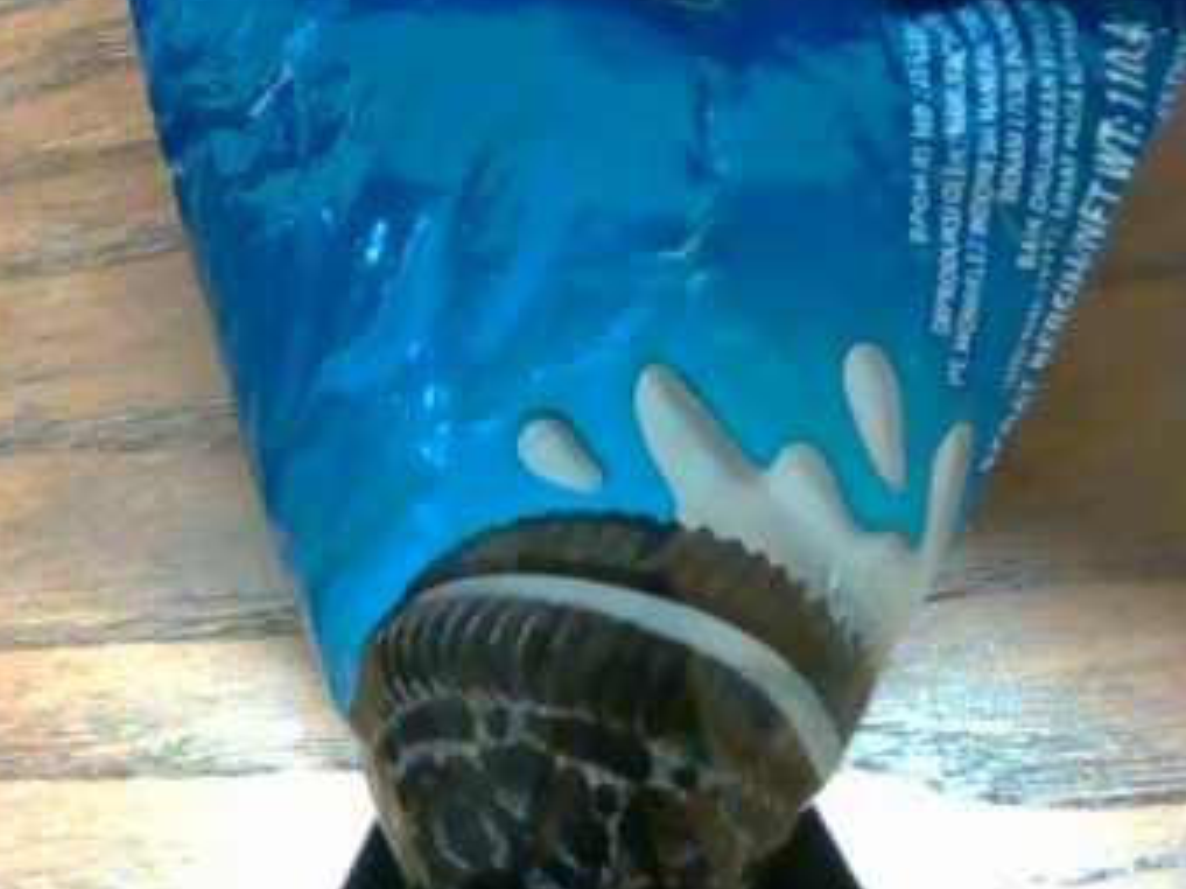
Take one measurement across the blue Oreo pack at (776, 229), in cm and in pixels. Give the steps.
Real size ≈ 5.9 cm
Endpoints: (190, 229), (1107, 229)
Apparent size = 1107 - 190 = 917 px
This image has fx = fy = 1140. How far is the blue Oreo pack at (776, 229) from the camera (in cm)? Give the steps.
Distance from the camera = focal length × real size / apparent size = 1140 × 5.9 / 917 = 7.3 cm
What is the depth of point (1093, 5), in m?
0.070
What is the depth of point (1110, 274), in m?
0.086
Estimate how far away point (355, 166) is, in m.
0.070
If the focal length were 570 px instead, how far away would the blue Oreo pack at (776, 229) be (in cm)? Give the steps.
Distance from the camera = focal length × real size / apparent size = 570 × 5.9 / 917 = 3.7 cm
